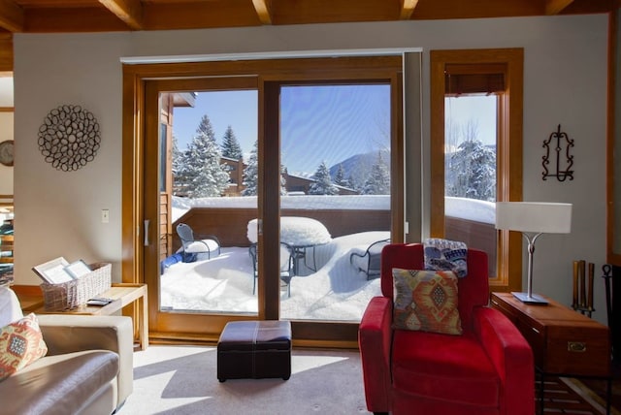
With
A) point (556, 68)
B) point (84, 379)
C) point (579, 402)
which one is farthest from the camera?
point (556, 68)

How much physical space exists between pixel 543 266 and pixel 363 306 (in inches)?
57.9

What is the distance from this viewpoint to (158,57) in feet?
9.32

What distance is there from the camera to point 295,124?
291 centimetres

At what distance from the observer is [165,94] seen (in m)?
3.03

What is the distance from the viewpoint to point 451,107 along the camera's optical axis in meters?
2.79

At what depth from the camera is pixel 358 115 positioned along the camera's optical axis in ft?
9.38

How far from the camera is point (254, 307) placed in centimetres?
299

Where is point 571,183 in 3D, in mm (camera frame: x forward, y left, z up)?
(2639, -2046, 186)

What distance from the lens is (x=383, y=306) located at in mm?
2061

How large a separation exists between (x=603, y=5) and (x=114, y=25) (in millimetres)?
3983

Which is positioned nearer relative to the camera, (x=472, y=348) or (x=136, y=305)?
(x=472, y=348)

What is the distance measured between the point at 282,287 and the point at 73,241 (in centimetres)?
189

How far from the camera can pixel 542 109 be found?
265cm

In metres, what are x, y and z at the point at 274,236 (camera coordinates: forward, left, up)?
(2.90, 0.31, -0.25)

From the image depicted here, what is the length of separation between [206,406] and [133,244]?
154cm

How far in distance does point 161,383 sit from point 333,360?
1239 millimetres

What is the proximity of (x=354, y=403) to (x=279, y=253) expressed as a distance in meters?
1.29

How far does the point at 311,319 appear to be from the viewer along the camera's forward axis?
2.91m

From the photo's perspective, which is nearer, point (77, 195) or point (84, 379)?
point (84, 379)

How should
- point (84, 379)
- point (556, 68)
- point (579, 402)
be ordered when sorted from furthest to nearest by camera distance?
point (556, 68) > point (579, 402) > point (84, 379)

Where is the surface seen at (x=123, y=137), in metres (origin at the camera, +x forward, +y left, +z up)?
(2.92, 1.62, 0.61)
